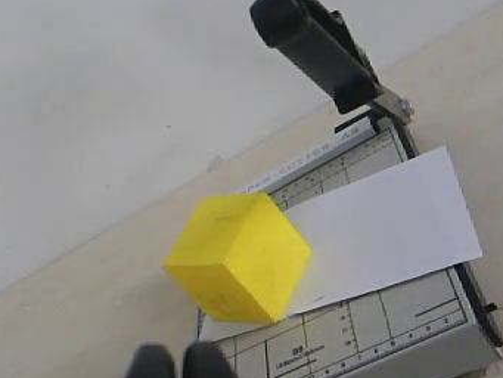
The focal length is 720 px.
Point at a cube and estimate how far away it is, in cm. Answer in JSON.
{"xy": [239, 259], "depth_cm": 44.1}
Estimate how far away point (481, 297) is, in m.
0.402
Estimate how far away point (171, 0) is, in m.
0.649
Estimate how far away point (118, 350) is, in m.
0.625
